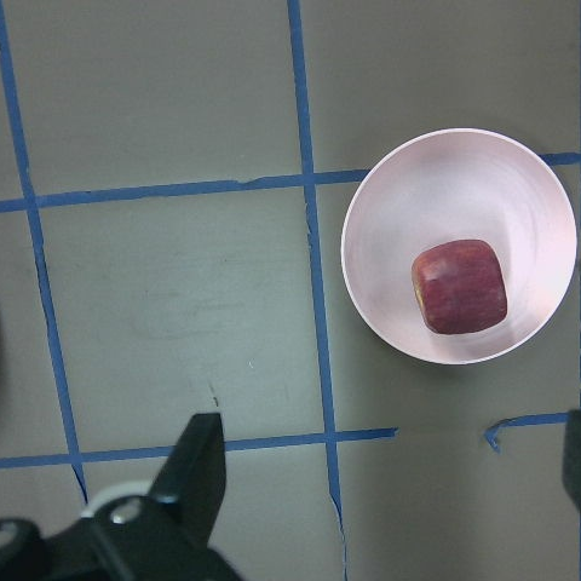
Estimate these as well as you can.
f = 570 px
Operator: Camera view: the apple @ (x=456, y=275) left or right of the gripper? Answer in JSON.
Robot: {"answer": "right"}
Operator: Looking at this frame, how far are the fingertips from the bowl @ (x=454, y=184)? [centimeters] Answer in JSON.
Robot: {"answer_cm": 35.5}
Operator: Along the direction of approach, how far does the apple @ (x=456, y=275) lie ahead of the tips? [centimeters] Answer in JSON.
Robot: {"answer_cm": 27.1}
